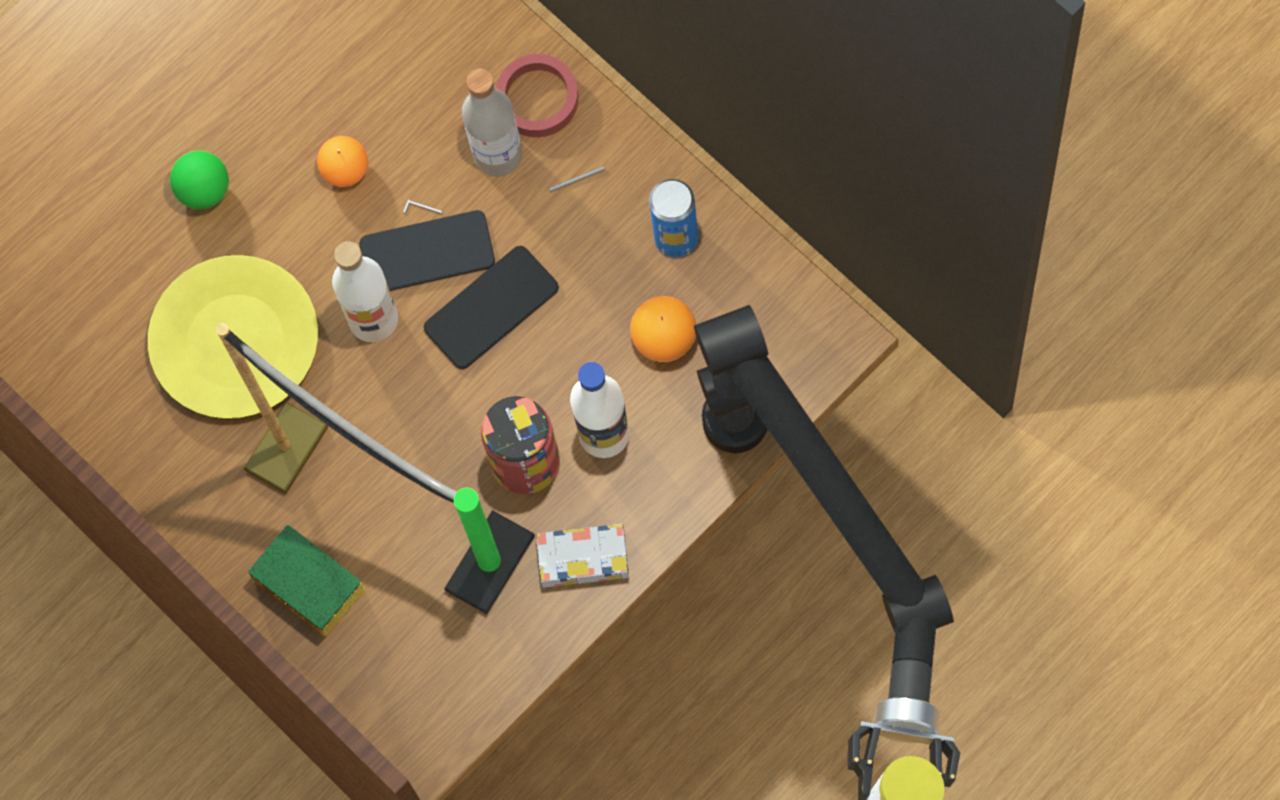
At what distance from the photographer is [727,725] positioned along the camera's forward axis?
4.789 m

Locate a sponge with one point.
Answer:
[306, 580]

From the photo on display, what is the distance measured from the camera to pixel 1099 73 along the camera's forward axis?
504.8 cm

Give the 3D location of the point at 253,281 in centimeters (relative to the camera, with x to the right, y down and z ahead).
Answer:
(-46.4, -14.2, 409.2)

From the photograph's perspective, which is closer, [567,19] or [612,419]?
[612,419]

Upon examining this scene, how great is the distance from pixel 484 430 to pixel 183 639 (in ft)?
3.720

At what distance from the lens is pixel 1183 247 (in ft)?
16.278

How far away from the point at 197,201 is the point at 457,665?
646 mm

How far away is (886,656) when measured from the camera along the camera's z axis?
15.767 ft

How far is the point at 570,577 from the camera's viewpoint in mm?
3945

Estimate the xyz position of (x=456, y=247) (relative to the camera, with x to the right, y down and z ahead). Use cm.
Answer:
(-22.0, -18.3, 409.4)

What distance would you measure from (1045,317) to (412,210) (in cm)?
119.6

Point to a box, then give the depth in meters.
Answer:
(582, 555), 3.952 meters

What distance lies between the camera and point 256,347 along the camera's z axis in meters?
4.074

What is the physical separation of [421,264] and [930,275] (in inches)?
33.61

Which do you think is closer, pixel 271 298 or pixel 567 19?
pixel 271 298

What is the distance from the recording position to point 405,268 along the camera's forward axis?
13.418ft

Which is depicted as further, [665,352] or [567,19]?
[567,19]

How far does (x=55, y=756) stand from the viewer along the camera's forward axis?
15.832 ft
